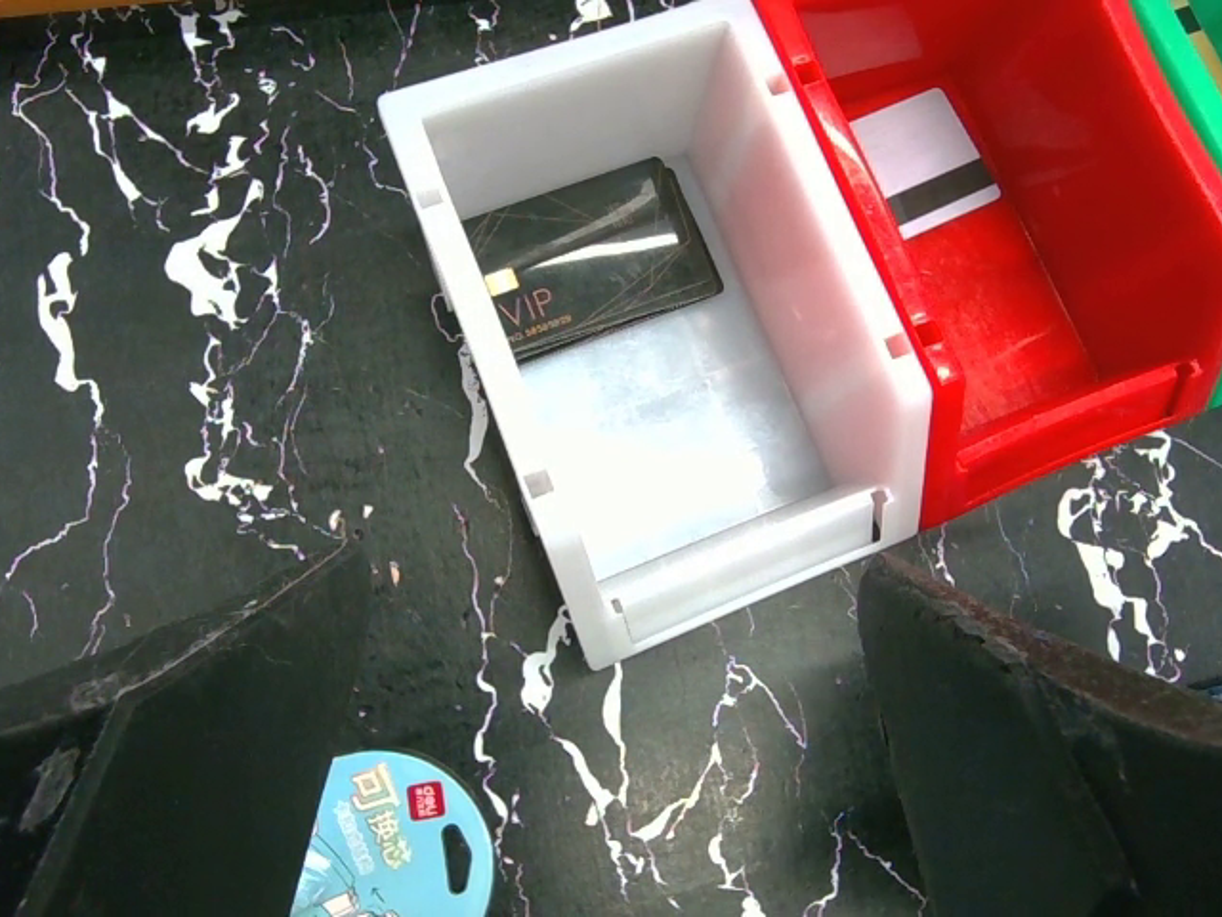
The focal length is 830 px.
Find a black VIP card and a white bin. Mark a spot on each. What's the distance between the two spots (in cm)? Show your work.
Black VIP card: pixel (592, 256), depth ≈ 31.0 cm
White bin: pixel (716, 430), depth ≈ 31.0 cm
Gap in the image plane ≈ 8.0 cm
Depth gap = 31.0 - 31.0 = 0.0 cm
Total distance = √(gap in the image plane² + depth gap²) = √(8.0² + 0.0²) = 8.0 cm
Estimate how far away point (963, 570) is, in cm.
31.1
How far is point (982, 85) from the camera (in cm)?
32.5
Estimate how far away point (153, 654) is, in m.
0.094
